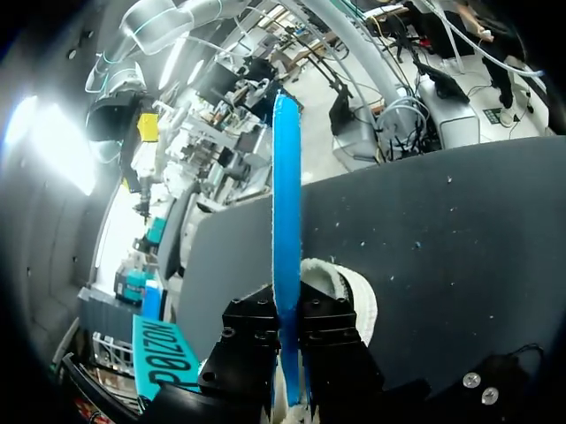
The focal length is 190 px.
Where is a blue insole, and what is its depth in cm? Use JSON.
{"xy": [286, 230], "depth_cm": 7.7}
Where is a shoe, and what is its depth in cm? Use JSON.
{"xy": [354, 291], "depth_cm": 11.7}
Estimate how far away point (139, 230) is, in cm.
373.6
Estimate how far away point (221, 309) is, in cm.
29.7
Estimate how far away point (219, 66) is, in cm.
137.0
